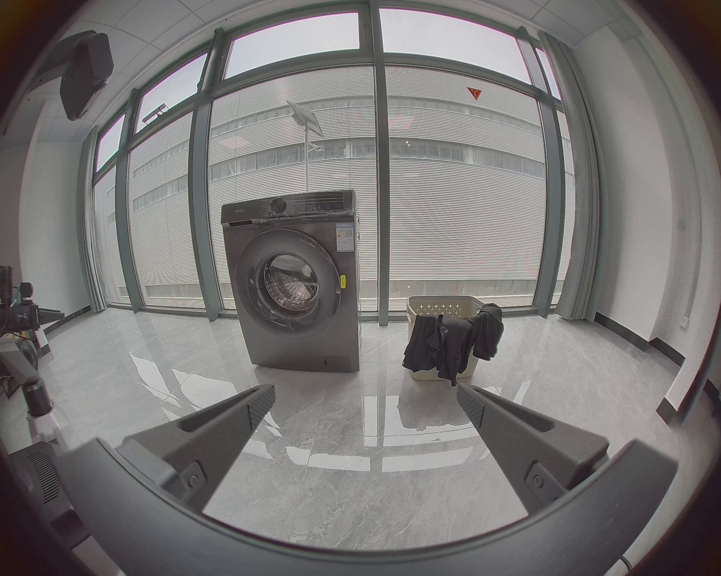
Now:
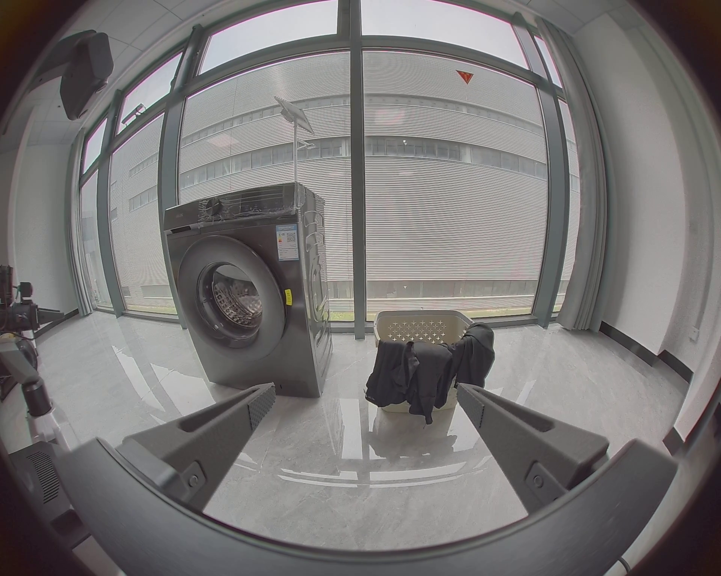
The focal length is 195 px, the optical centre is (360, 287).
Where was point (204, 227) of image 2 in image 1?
[267, 222]
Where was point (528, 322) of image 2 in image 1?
[529, 312]
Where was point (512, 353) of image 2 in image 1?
[517, 337]
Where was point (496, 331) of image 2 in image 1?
[501, 319]
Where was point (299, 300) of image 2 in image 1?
[352, 285]
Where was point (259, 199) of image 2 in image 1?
[322, 201]
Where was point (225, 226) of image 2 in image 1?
[289, 222]
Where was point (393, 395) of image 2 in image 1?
[426, 360]
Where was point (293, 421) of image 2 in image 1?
[338, 392]
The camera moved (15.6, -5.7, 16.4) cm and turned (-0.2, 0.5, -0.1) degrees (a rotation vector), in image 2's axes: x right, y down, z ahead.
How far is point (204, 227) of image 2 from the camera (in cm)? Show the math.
Match in image 1: (267, 222)
Lens distortion: too large to triangulate
Depth ~ 54.0 cm
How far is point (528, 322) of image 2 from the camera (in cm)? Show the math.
Match in image 1: (529, 312)
Lens distortion: too large to triangulate
Depth ~ 127.1 cm
